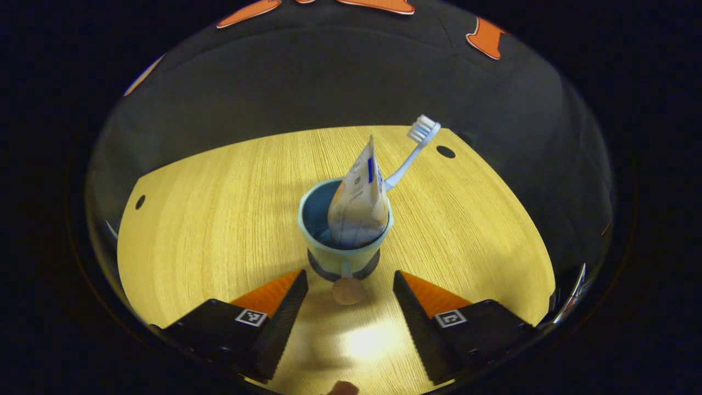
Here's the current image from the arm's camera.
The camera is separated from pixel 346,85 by 27.5 cm.
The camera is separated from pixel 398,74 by 26.0 cm.
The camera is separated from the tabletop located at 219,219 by 22.3 cm.
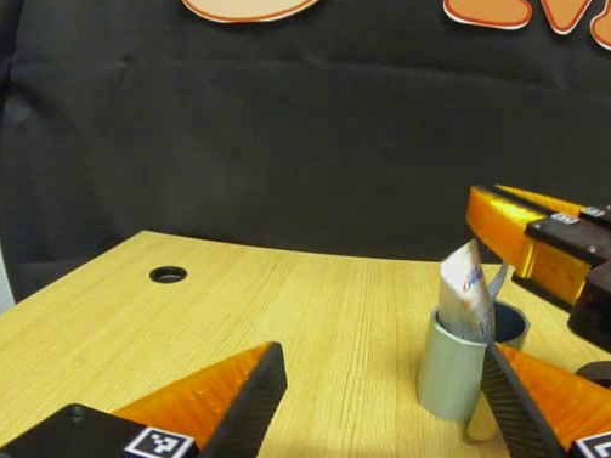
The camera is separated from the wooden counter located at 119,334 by 41.0 cm.
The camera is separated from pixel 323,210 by 61.3 cm.
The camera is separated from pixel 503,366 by 11.9 cm.
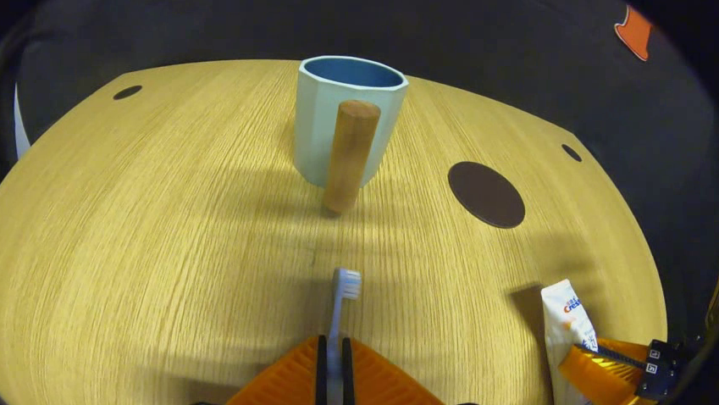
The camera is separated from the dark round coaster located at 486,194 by 25.8 cm.
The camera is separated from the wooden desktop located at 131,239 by 15.5 cm.
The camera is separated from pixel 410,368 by 13.6 cm.
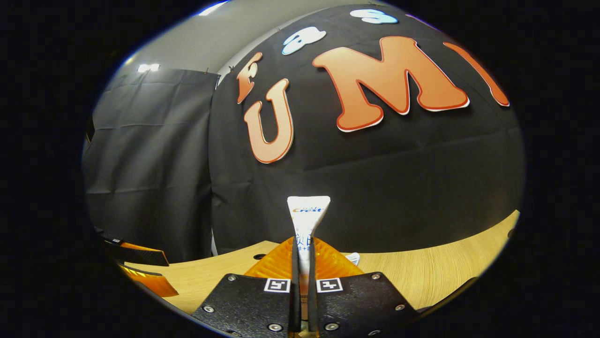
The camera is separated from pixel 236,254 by 43.6 cm.
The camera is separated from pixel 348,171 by 33.8 cm.
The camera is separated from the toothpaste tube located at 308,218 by 15.3 cm.
